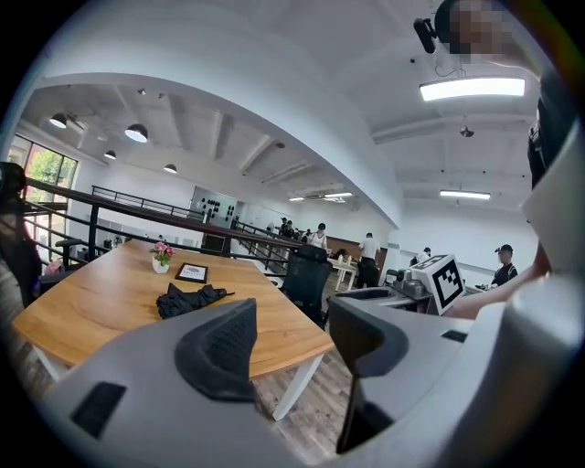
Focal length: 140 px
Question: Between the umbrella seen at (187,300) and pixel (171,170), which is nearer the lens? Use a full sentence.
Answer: Of the two, pixel (171,170) and the umbrella seen at (187,300), the one nearest the camera is the umbrella seen at (187,300).

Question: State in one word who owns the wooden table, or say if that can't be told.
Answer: Unknown

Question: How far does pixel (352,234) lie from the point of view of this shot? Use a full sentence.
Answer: The distance from the camera to pixel (352,234) is 513.9 cm.

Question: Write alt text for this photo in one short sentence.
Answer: A wide-angle view past a gripper's jaws shows a wooden table in a bright, white-walled room with people in the background.

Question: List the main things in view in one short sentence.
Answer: There is a wooden table with a small potted flower, a framed card and a bundle of black fabric, plus an office chair, railings, ceiling lights and several people.

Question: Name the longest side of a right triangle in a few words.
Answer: The hypotenuse

